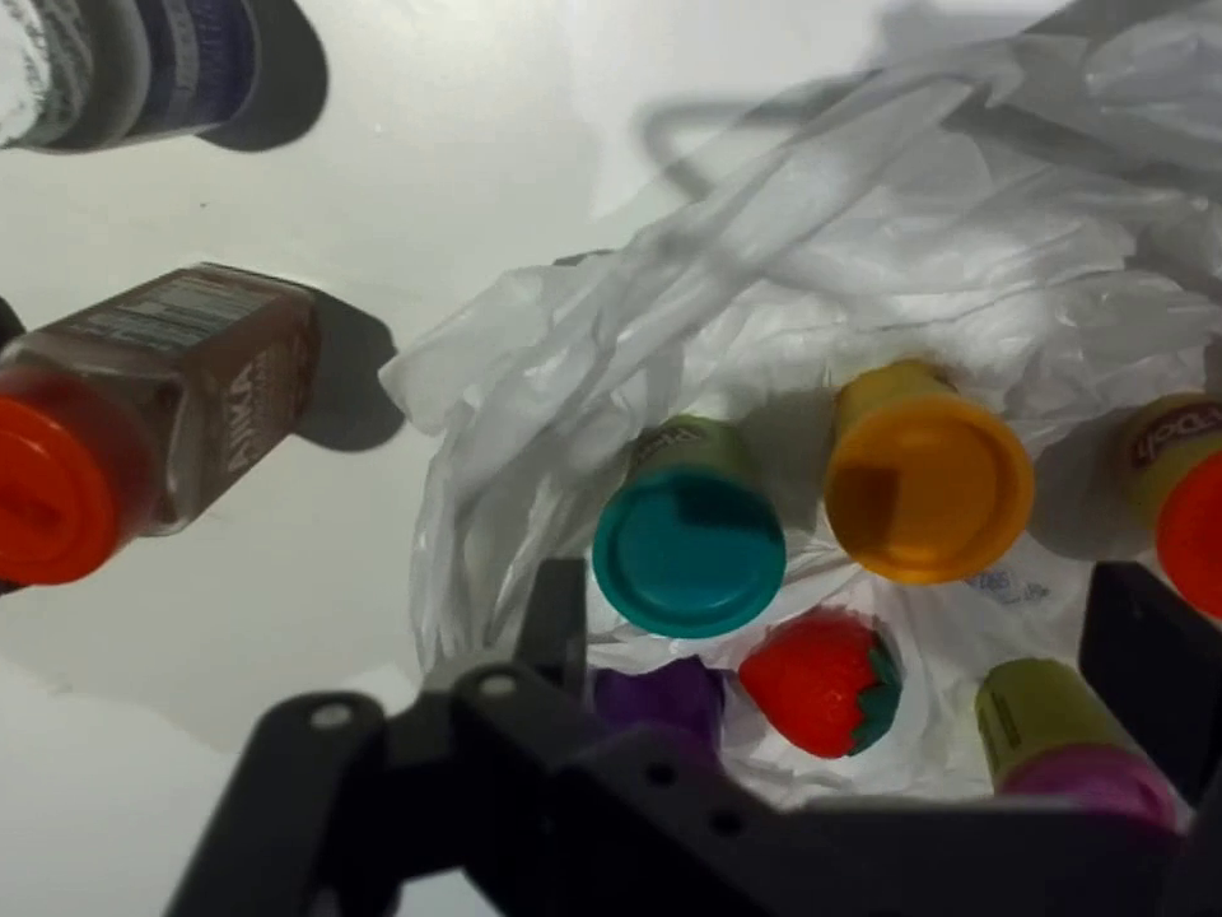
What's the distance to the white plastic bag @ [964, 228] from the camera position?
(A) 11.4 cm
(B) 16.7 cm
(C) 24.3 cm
(C) 24.3 cm

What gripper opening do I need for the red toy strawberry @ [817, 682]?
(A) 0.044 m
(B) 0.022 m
(A) 0.044 m

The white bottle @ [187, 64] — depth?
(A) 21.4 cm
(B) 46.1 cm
(A) 21.4 cm

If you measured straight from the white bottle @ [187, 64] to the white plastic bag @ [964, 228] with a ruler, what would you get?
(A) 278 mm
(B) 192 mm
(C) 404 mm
(B) 192 mm

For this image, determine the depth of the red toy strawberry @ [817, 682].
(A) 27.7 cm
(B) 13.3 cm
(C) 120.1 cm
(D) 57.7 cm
(A) 27.7 cm

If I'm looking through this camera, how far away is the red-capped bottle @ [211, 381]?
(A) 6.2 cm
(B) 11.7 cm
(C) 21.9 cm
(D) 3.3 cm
(C) 21.9 cm

